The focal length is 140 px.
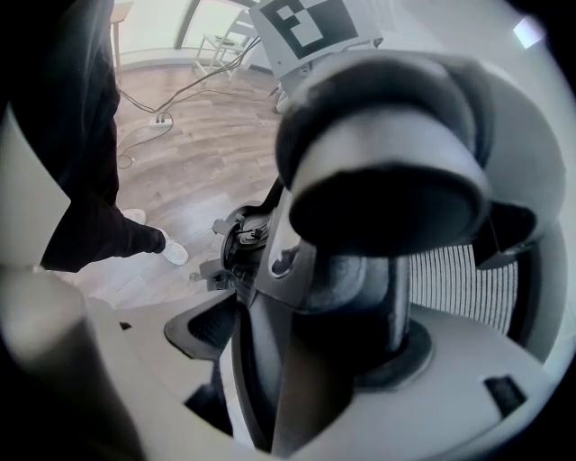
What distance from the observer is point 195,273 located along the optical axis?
761 mm

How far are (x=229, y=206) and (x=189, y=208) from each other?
29.3 centimetres

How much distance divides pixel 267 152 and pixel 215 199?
75.4cm

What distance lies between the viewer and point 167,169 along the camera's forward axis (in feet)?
2.394

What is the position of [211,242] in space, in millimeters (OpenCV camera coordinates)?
(-542, 99, 859)

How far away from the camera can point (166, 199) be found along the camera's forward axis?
70.9cm

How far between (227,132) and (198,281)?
4.159 ft

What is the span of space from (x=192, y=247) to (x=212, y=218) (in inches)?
9.63

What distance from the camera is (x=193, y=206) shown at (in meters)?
0.821

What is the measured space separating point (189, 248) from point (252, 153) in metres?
0.994

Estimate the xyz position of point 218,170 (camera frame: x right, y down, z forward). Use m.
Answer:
(-0.569, -0.461, 0.963)

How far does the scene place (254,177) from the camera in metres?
1.156

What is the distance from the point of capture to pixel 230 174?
1.023 metres

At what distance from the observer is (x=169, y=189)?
0.730 m

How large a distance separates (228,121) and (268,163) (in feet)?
1.969

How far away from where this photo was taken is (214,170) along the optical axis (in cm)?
94.5

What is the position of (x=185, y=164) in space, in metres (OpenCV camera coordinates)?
(-0.774, -0.478, 0.813)

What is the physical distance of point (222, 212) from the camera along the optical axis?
37.10 inches
